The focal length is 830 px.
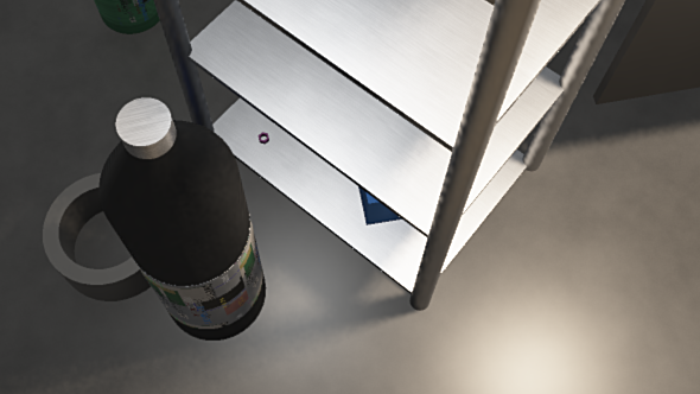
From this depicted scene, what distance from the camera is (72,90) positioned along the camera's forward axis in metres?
0.812

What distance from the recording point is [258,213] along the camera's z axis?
0.764 meters

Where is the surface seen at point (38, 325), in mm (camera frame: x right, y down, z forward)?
(-269, 111, 718)

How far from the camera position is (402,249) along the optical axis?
74.5cm

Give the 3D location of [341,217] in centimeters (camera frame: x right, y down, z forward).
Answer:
(-0.8, 1.9, 75.7)

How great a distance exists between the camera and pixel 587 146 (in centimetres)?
79.8

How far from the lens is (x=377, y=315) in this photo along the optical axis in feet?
2.388

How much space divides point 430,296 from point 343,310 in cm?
8.2

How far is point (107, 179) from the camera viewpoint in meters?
0.501

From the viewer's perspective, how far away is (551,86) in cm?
65.4

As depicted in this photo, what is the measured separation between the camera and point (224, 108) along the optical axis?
2.649ft

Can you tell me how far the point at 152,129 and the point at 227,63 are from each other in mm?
222

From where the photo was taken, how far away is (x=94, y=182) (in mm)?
721

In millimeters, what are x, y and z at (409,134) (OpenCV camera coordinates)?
(46, -48, 635)
